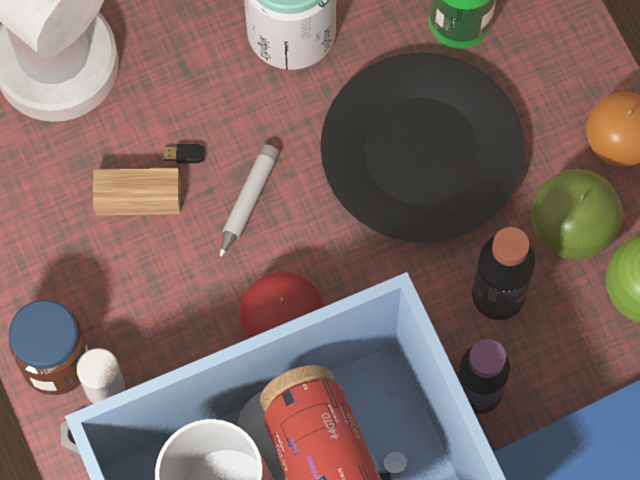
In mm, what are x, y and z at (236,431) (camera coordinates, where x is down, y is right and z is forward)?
(155, -67, 1709)

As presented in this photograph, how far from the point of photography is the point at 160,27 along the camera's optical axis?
198.5cm

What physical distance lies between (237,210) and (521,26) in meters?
0.32

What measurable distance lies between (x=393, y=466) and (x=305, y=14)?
1.323ft

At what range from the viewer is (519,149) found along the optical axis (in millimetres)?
1927

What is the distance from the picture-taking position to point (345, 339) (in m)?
1.80

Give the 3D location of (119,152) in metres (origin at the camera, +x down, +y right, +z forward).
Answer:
(-0.080, -0.184, 1.945)

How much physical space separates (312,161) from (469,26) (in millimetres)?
189

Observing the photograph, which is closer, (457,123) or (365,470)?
(365,470)

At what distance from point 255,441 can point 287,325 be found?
0.446ft

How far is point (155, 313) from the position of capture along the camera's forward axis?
6.216 ft

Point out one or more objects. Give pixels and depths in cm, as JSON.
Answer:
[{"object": "bottle", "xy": [484, 375], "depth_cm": 176.6}, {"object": "plug", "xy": [185, 153], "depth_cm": 193.5}]

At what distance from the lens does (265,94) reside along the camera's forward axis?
196.3 cm

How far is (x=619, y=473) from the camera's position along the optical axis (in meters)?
1.78

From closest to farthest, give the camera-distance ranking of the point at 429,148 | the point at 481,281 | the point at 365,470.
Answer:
the point at 365,470 < the point at 481,281 < the point at 429,148

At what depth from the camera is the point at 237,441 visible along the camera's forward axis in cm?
175.2

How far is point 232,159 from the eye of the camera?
1942 mm

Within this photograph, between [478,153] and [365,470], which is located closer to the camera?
[365,470]
